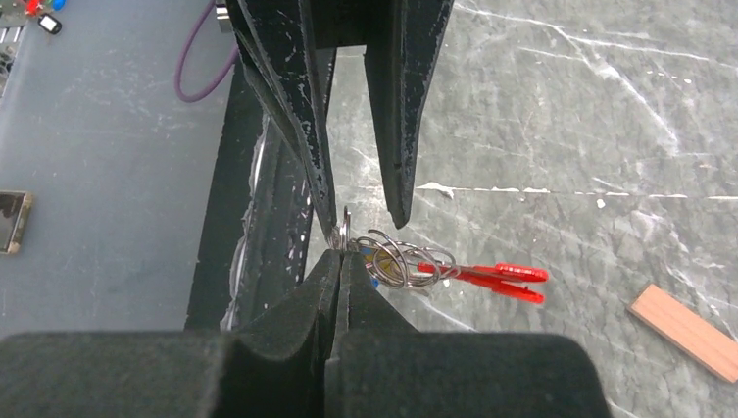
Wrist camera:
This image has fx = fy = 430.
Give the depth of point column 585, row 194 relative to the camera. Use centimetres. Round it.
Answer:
36
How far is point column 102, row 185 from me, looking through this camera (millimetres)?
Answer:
498
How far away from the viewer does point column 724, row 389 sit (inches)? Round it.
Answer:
12
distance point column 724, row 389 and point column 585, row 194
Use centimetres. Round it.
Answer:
17
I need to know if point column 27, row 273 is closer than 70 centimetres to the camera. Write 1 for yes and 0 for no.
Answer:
1
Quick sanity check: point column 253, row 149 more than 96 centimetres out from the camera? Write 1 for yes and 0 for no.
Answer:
0
